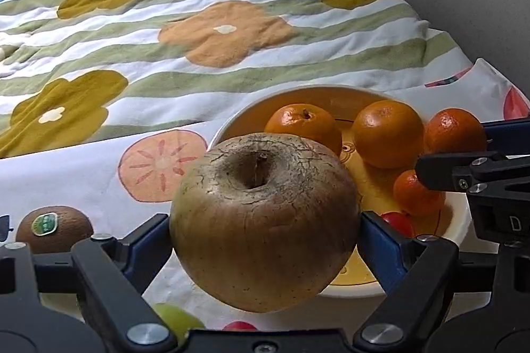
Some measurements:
Does a band rising from the image's bottom edge touch the wrinkled brown apple before it touches the green fruit seen at (176, 316)?
Answer:
no
If a second camera were placed far out along the first camera's view direction, facing back at it, which object would it see as more distant, the green fruit seen at (176, 316) or the wrinkled brown apple?
Answer:
the wrinkled brown apple
To make the wrinkled brown apple's bounding box enclose the green fruit seen at (176, 316) as well, do you extend it on the left or right side?
Answer:
left
A box must be placed so both the wrinkled brown apple and the green fruit seen at (176, 316) are to its left in the image. Which one should it sit just beside, the wrinkled brown apple or the green fruit seen at (176, 316)?
Answer:
the wrinkled brown apple
If this photo were rotated 180 degrees, which would then sit nearer the top edge, the green fruit seen at (176, 316) or the wrinkled brown apple?
Answer:
the green fruit
